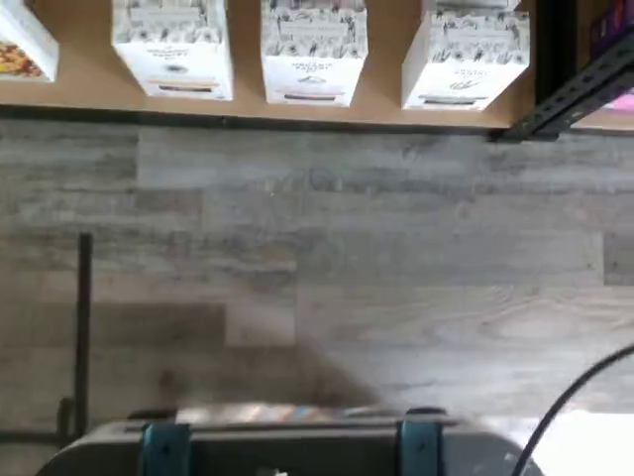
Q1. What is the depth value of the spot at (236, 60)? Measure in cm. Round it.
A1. 87 cm

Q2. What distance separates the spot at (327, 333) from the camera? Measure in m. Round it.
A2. 0.92 m

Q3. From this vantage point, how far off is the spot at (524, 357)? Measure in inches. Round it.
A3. 37 in

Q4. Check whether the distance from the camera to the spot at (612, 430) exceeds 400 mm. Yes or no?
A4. Yes

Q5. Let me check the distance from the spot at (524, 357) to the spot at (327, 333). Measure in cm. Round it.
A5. 31 cm

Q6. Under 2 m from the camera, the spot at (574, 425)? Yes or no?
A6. Yes

